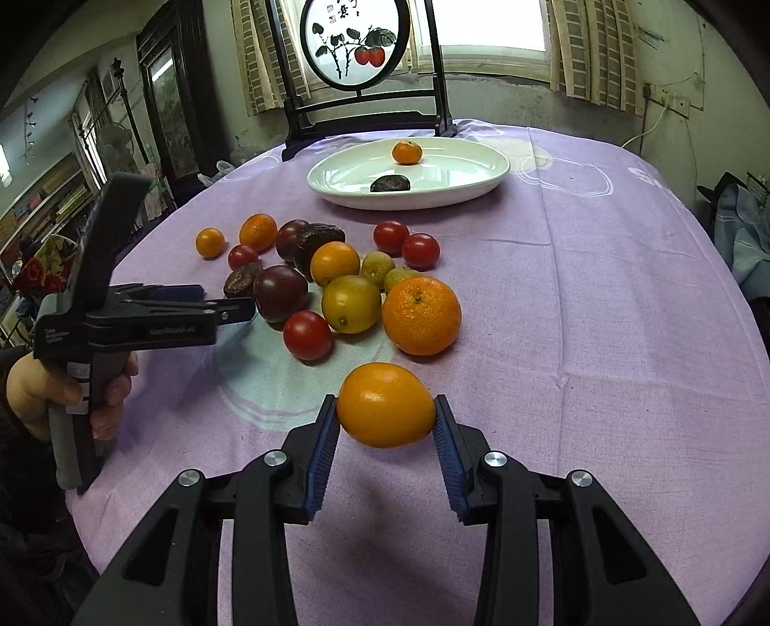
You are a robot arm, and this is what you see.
the dark wrinkled fruit at pixel (391, 181) depth - 286 mm
width of the red tomato at pixel (308, 340) in scene - 29 mm
the orange at pixel (386, 407) measured width - 36 mm
